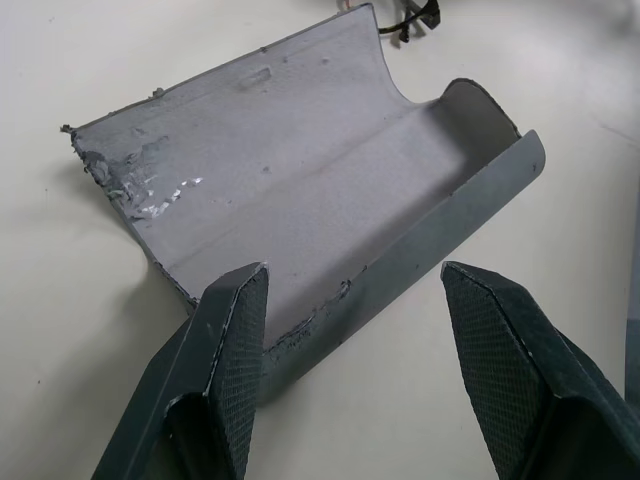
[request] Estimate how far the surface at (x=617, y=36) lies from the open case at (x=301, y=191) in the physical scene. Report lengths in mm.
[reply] Roughly 267 mm in a straight line.
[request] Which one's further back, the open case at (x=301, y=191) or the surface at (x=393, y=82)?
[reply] The surface at (x=393, y=82) is the more distant one.
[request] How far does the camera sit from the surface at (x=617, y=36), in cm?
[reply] 27.2 cm, roughly.
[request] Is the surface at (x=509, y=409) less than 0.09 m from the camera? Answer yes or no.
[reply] yes
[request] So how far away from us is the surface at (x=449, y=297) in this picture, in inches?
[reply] About 4.3 in from the camera.
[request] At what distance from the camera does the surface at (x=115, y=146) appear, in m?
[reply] 0.149 m.
